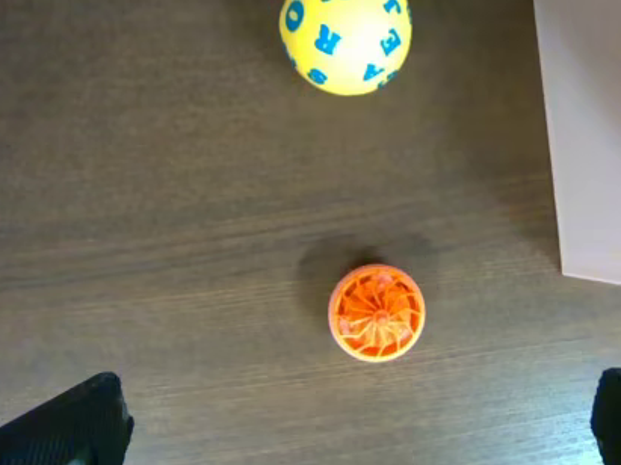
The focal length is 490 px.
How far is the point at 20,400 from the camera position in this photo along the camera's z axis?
0.283 m

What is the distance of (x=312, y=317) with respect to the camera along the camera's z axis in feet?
0.931

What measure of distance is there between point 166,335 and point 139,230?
0.061m

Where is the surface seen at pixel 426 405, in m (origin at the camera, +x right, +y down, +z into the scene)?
(0.069, 0.102, 0.283)

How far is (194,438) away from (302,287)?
0.338 feet

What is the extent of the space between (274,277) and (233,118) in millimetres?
93

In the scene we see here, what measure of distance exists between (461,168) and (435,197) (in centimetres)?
2.3

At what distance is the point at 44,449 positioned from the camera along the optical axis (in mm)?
77

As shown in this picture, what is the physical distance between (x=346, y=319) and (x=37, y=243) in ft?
0.571

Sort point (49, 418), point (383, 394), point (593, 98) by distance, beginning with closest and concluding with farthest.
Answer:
1. point (49, 418)
2. point (593, 98)
3. point (383, 394)

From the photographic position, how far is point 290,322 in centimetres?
28.4

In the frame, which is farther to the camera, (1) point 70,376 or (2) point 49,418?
(1) point 70,376

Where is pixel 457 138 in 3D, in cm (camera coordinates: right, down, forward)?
(8.8, -5.6, 28.4)

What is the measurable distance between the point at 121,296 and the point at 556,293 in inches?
9.96

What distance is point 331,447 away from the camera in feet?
0.930

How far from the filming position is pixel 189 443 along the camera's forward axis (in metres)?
0.283

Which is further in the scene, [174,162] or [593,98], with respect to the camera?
[174,162]

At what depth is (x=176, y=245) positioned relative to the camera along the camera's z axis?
28.4 centimetres

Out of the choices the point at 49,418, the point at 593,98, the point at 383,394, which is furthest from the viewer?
the point at 383,394

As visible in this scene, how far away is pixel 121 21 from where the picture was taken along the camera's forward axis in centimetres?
28.5

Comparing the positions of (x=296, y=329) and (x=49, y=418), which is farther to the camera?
(x=296, y=329)

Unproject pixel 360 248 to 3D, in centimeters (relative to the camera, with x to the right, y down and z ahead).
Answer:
(3.0, 0.9, 28.4)

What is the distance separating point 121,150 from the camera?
0.933 ft
